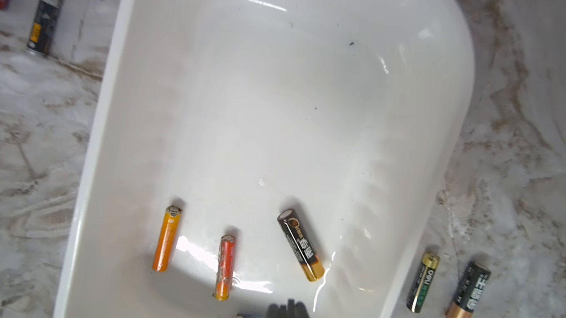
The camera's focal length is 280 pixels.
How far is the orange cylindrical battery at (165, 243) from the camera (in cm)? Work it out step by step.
True span ≈ 4.5 cm
Edges: (159, 271), (174, 206)
Span in pixels = sqrt((174 - 159)^2 + (271 - 206)^2) = 67 px
Depth = focal length * true span / span in pixels = 280 * 4.5 / 67 = 18.8 cm
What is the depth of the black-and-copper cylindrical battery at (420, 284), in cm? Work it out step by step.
True span ≈ 4.5 cm
Edges: (411, 310), (433, 253)
Span in pixels = sqrt((433 - 411)^2 + (310 - 253)^2) = 61 px
Depth = focal length * true span / span in pixels = 280 * 4.5 / 61 = 20.7 cm
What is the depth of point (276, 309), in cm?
8.8
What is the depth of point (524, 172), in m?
0.21
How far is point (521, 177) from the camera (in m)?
0.21
